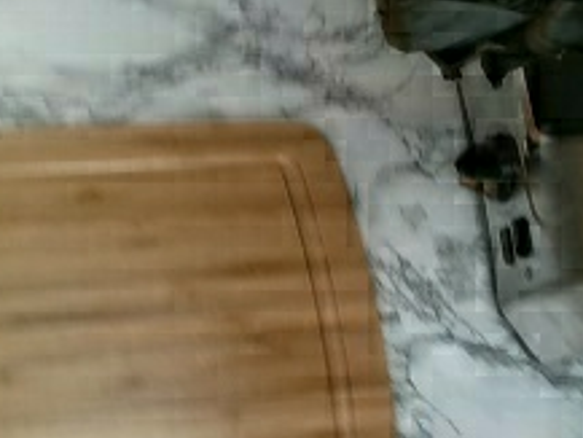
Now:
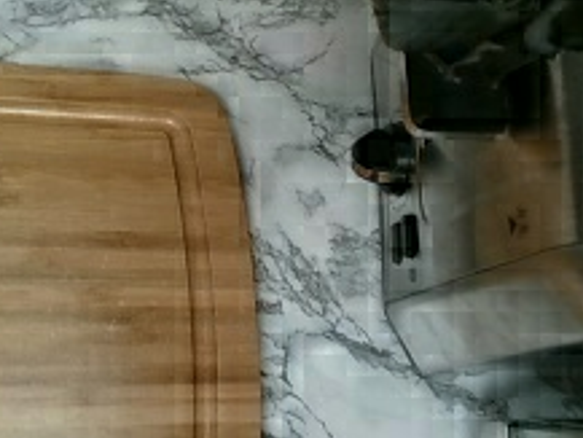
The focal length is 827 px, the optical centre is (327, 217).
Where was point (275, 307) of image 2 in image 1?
[393, 318]
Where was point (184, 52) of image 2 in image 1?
[282, 95]
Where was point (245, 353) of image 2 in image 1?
[374, 361]
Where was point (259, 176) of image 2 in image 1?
[364, 199]
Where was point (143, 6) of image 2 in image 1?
[242, 58]
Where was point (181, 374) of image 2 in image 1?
[318, 385]
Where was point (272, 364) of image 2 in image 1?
[397, 370]
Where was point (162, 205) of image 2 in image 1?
[283, 234]
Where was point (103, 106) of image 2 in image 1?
[220, 149]
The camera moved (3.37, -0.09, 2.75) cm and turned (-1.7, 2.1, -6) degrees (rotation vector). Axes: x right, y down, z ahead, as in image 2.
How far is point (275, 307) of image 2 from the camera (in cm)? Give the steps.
Match in image 1: (393, 318)
Lens distortion: small
With the camera's turn undone = (393, 318) rotated by (1.7, -2.1, 6) degrees = (353, 298)
Shift in x = 353 - 275 = 78 px
Pixels from centre = 353 - 327 = 26 px
Depth = (focal length × move right - pixels from centre × move ahead) / shift = (827 × 3.37 - 26 × 2.75) / 78 = (2786.99 - 71.5) / 78 = 2715.49 / 78 = 34.8 cm
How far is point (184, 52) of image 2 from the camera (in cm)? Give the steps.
Match in image 1: (282, 95)
Lens distortion: small
With the camera's turn undone = (282, 95) rotated by (1.7, -2.1, 6) degrees = (266, 64)
Shift in x = 266 - 184 = 82 px
Pixels from centre = 266 - 327 = -61 px
Depth = (focal length × move right - pixels from centre × move ahead) / shift = (827 × 3.37 - (-61) × 2.75) / 82 = (2786.99 - (-167.75)) / 82 = 2954.74 / 82 = 36.0 cm
